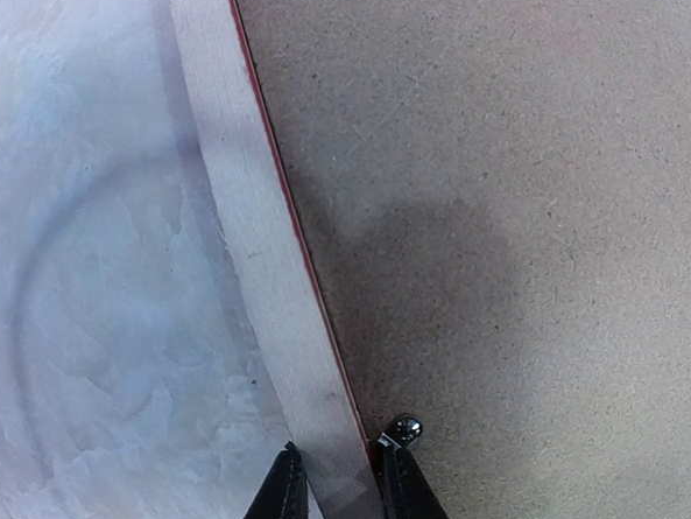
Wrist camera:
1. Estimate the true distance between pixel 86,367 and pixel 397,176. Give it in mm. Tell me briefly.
Straight-line distance, pixel 86,367 to pixel 397,176: 111 mm.
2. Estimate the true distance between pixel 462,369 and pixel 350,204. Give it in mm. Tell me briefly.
Straight-line distance, pixel 462,369 to pixel 350,204: 48 mm.
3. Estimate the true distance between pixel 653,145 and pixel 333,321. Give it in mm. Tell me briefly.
Straight-line distance, pixel 653,145 to pixel 333,321: 98 mm.
